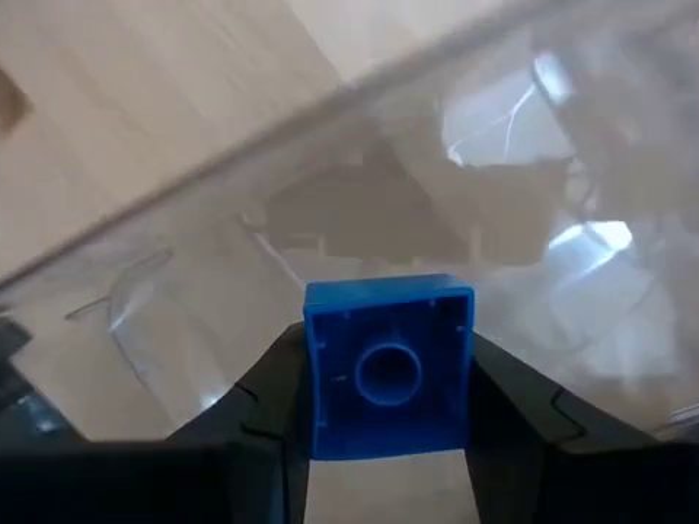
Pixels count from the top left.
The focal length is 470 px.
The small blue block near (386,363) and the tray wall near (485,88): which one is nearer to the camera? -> the small blue block
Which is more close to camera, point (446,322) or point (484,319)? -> point (446,322)
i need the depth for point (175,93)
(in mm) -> roughly 164 mm
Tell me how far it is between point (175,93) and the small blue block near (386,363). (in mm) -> roughly 127 mm
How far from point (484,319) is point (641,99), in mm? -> roughly 89 mm
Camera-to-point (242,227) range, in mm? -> roughly 175 mm
